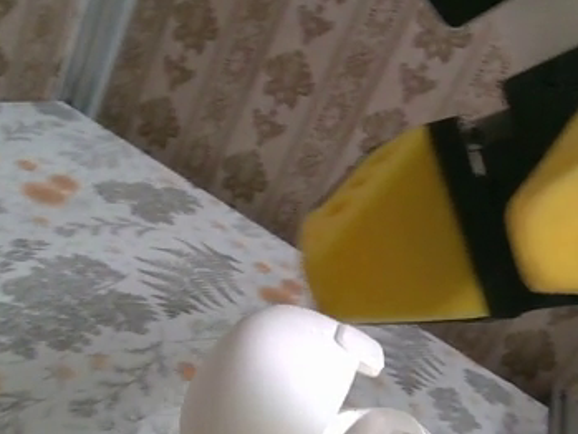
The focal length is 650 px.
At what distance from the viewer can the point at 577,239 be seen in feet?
0.313

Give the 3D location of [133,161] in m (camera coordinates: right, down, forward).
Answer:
(-0.183, -0.064, 0.796)

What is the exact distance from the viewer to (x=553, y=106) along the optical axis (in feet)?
0.554

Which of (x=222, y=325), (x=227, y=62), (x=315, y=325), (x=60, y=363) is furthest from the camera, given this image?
(x=227, y=62)

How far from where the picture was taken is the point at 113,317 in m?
0.504

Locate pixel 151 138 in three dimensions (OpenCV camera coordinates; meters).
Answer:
(-0.183, -0.104, 0.908)

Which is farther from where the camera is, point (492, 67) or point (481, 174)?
point (492, 67)

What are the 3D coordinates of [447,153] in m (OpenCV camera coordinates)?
(0.045, -0.018, 0.182)

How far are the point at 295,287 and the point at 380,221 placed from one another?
0.524 metres

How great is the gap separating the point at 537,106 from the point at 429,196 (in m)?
0.038

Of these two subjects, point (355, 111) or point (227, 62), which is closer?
point (355, 111)

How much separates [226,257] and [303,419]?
615mm

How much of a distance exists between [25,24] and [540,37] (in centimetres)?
75.3

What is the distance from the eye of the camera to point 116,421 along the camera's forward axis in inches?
16.02

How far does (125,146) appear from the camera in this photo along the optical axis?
82.5 cm

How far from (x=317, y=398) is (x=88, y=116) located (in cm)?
91.5

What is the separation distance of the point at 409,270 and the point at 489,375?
587 mm

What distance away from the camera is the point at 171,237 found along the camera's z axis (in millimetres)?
663

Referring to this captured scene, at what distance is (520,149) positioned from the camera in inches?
7.06

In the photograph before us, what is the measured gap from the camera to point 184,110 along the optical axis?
0.879 meters

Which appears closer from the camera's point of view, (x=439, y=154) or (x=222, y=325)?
(x=439, y=154)

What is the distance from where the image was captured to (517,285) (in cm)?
18.8

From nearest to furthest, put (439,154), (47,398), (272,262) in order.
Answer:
(439,154) < (47,398) < (272,262)
